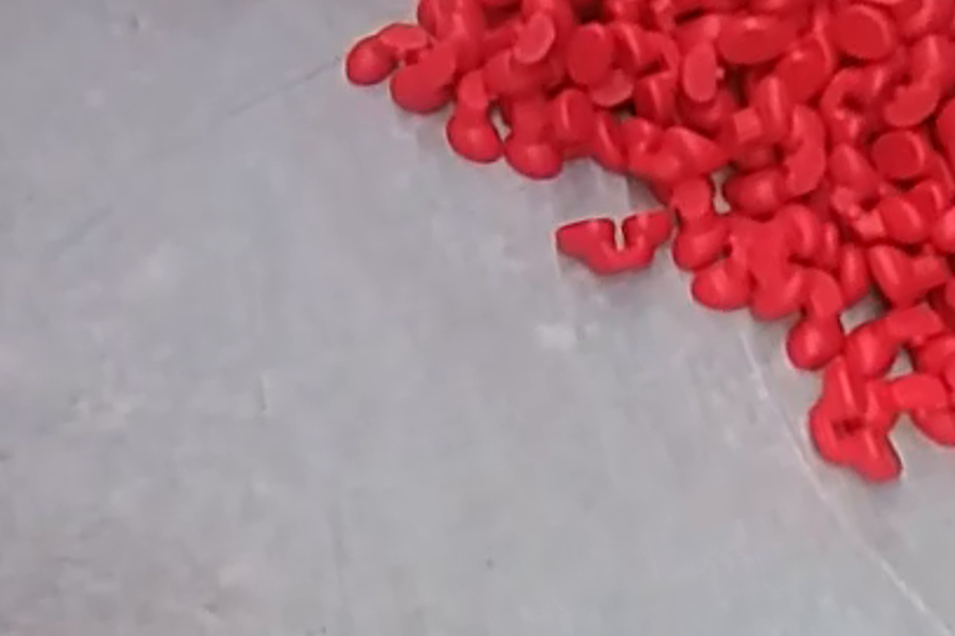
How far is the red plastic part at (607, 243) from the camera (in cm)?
35.6
